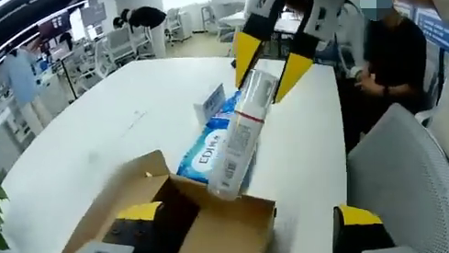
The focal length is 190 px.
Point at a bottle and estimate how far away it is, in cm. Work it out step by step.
Pixel: (241, 132)
Edges: (218, 196), (265, 73)
Apparent span = sqrt((265 - 218)^2 + (196 - 73)^2) = 132 px
Physical span ≈ 11.8 cm
Distance = focal length * physical span / apparent span = 190 * 11.8 / 132 = 17.0 cm
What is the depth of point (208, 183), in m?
0.172
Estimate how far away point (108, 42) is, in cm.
219.5
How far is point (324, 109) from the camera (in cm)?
50.6
